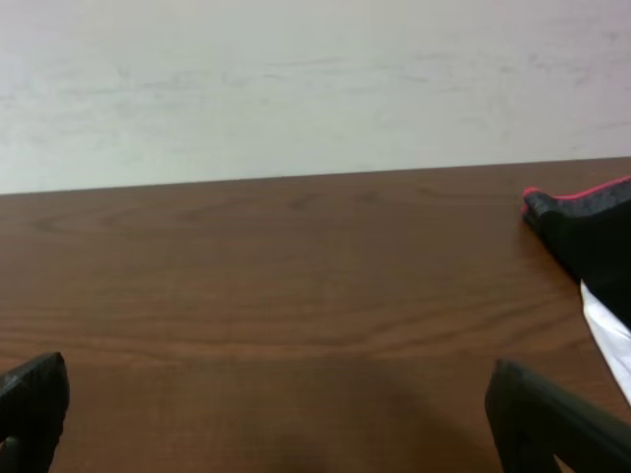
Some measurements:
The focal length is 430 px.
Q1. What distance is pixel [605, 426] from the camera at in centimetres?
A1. Around 6.9cm.

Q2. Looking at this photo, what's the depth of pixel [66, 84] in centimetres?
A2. That's 53.6cm.

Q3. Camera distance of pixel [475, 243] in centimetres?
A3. I'd estimate 44.6cm.

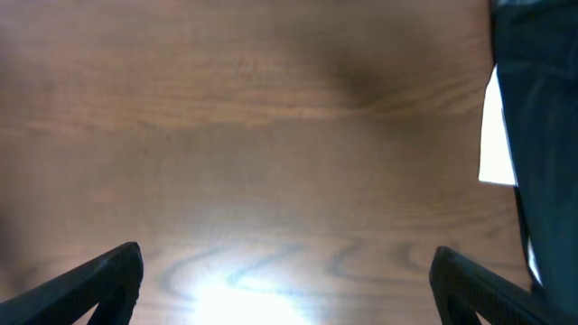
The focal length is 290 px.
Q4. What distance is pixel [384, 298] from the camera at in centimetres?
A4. Around 39.3cm.

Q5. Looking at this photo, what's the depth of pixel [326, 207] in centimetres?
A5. That's 41.4cm.

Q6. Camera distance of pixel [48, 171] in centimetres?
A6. I'd estimate 43.6cm.

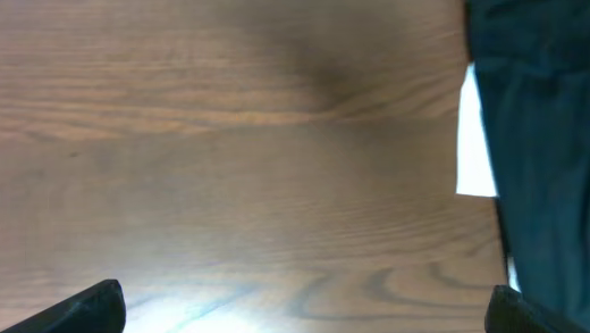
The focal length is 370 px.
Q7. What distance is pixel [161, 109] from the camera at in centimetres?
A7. Around 43.4cm.

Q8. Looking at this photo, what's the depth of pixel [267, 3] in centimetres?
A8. That's 47.1cm.

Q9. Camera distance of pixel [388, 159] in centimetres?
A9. I'd estimate 45.1cm.

